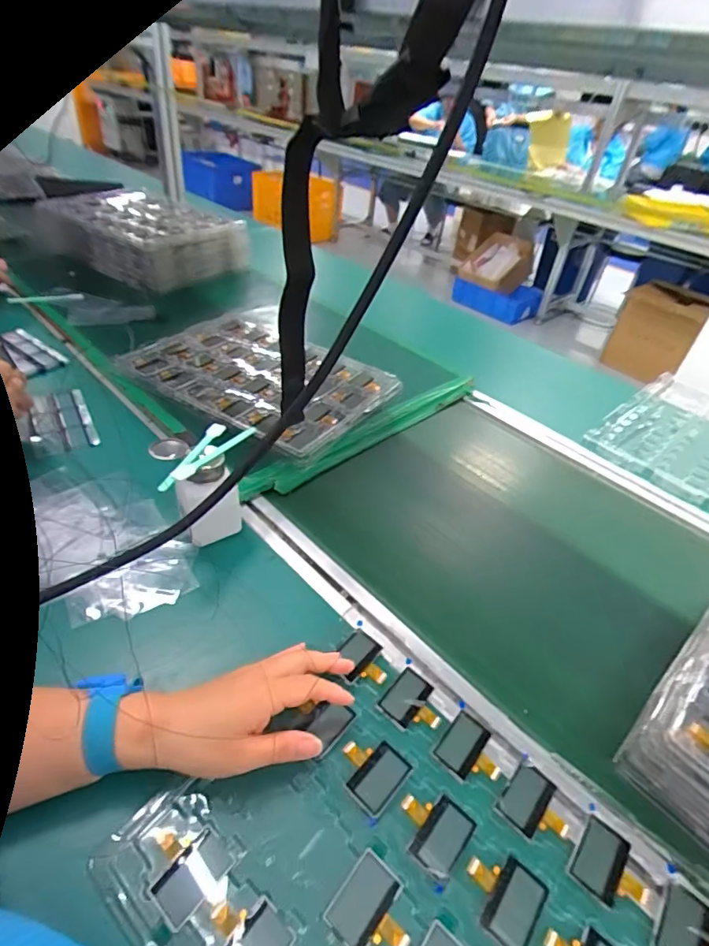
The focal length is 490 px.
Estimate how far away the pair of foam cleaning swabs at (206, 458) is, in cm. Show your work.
Edge pixels: (161, 492), (250, 427)
Real span ≈ 11.0 cm
Span in pixels = √((250 - 161)² + (492 - 427)²) = 110 px
Distance = focal length × real span / span in pixels = 490 × 11.0 / 110 = 49.0 cm
